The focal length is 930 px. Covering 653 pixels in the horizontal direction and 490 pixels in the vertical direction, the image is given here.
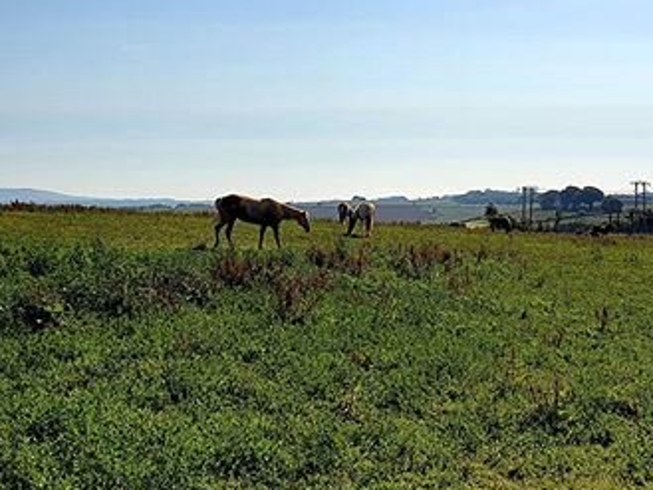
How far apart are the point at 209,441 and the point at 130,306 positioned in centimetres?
655

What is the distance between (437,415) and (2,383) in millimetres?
6295

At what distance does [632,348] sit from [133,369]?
10.1 meters

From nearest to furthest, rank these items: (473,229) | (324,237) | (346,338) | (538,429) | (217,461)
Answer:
(217,461)
(538,429)
(346,338)
(324,237)
(473,229)

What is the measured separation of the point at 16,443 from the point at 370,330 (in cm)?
792

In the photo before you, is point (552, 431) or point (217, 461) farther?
point (552, 431)

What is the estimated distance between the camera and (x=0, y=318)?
16.9m

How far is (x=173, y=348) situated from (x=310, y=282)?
5428 mm

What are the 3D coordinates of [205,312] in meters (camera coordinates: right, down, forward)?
(-2.30, 1.29, 18.61)

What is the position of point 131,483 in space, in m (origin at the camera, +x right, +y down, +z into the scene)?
(-2.12, 2.63, 10.91)

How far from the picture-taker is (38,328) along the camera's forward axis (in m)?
16.8

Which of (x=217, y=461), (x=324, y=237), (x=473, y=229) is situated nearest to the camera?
(x=217, y=461)

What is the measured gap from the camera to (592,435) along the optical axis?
13799 mm

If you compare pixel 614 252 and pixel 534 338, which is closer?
pixel 534 338

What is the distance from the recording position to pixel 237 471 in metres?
11.6

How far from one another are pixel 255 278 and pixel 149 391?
275 inches

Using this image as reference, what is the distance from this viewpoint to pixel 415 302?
21036 millimetres

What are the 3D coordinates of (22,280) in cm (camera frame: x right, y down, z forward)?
(-584, 66, 1907)

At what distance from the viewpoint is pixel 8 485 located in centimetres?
1081

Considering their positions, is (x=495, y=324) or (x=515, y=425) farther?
(x=495, y=324)

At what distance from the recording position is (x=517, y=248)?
32.9 metres

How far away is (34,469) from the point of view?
1114 cm

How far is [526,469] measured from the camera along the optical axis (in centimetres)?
1233
